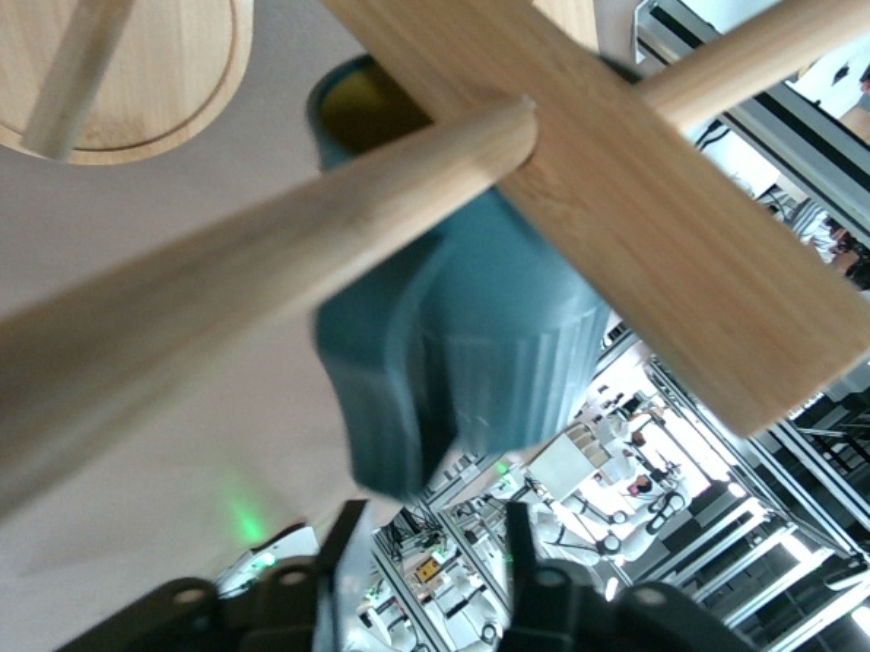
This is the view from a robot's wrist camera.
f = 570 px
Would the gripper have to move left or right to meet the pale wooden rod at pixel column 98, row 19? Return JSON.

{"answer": "left"}

